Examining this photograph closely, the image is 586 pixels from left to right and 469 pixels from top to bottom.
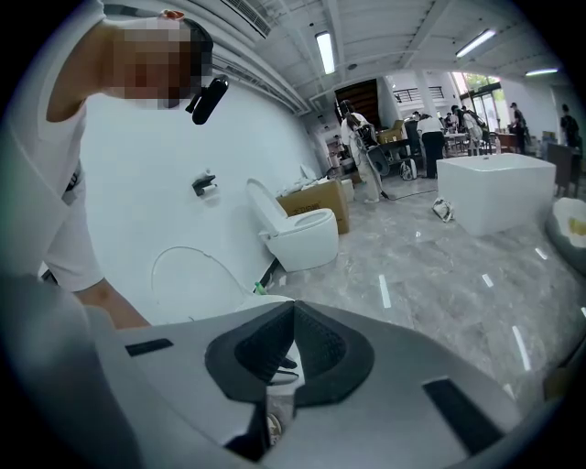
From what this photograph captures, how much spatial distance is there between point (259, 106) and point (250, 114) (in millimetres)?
496

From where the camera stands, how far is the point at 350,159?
143.92 inches

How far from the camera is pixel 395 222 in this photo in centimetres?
143.4

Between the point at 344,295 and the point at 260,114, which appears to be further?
the point at 260,114

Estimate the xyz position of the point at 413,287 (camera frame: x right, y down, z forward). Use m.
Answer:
(0.799, 0.376, 0.726)

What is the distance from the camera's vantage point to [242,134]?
140.7cm

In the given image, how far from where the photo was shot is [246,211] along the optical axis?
1.33 meters

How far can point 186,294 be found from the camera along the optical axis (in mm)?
479

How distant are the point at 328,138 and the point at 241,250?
6.30 metres

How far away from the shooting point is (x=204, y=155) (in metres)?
0.96

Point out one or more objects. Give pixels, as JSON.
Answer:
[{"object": "white bathtub", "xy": [494, 187]}]

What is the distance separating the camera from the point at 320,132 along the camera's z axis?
17.237 feet

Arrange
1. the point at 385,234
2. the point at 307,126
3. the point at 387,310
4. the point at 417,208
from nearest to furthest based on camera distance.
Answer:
the point at 387,310
the point at 385,234
the point at 417,208
the point at 307,126

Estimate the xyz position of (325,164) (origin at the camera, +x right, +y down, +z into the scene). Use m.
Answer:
(1.386, -3.073, 5.868)

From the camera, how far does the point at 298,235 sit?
114.8cm

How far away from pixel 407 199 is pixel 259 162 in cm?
224.7

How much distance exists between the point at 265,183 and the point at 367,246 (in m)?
1.41

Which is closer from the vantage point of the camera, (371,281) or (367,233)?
(371,281)
